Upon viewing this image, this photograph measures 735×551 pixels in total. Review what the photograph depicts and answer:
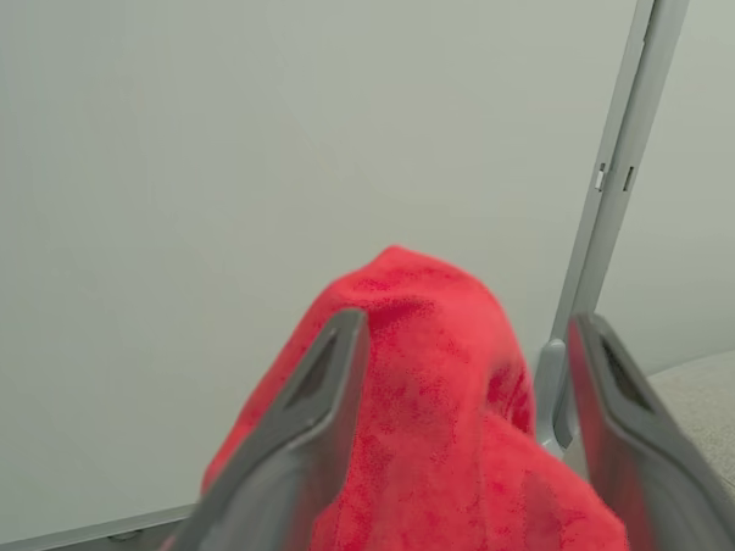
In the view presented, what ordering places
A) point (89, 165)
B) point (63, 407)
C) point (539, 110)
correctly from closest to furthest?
1. point (89, 165)
2. point (63, 407)
3. point (539, 110)

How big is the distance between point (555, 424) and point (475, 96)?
0.494 meters

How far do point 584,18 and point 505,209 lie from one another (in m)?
0.224

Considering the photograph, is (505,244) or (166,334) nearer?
(166,334)

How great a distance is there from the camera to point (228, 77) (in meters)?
0.521

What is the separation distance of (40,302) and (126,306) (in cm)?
6.6

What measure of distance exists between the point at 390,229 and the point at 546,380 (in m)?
0.349

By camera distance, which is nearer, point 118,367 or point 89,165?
point 89,165

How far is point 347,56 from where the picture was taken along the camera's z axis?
1.807 ft

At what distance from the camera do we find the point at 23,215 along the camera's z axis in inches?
19.92

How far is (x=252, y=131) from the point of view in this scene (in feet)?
1.798

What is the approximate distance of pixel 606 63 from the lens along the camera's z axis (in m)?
0.672

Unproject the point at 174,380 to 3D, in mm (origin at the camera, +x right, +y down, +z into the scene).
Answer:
(-187, 105, 617)

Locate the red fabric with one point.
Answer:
[450,512]

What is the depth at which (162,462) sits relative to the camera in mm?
651

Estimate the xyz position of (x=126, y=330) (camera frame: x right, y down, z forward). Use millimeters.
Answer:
(-218, 52, 578)

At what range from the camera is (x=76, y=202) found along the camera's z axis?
1.696 feet

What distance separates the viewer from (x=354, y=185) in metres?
0.609
